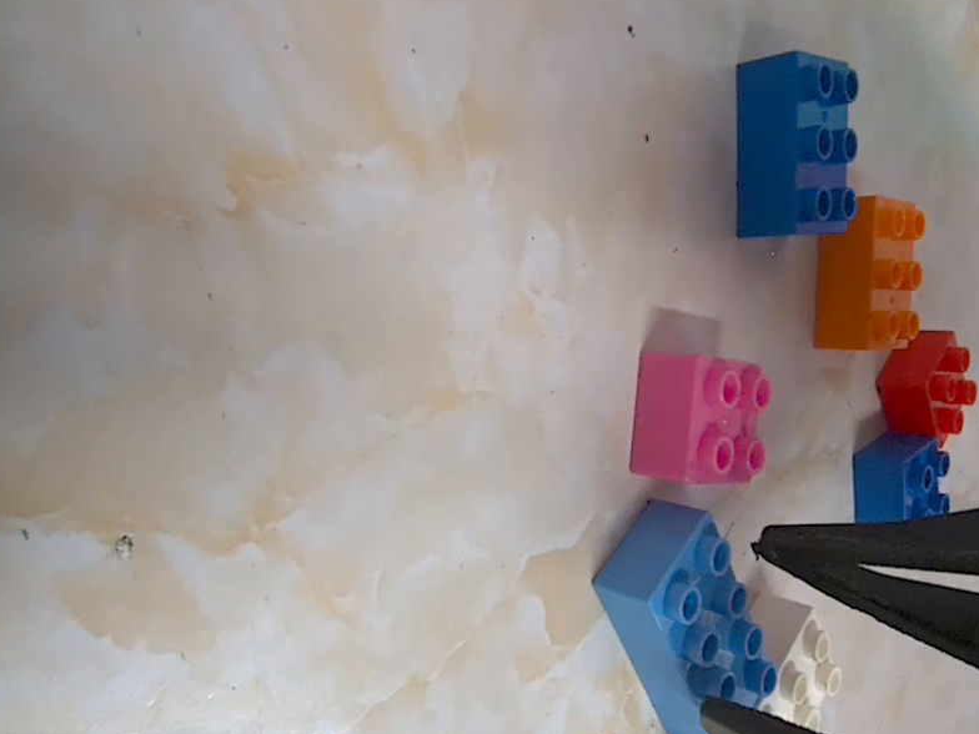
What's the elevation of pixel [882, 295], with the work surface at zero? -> It's 1.7 cm up.
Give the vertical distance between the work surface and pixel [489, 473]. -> Its height is 0.0 cm.
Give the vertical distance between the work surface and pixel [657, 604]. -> Its height is 1.7 cm.
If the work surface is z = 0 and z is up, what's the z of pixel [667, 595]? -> Its height is 1.8 cm.
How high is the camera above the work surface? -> It's 13.9 cm up.
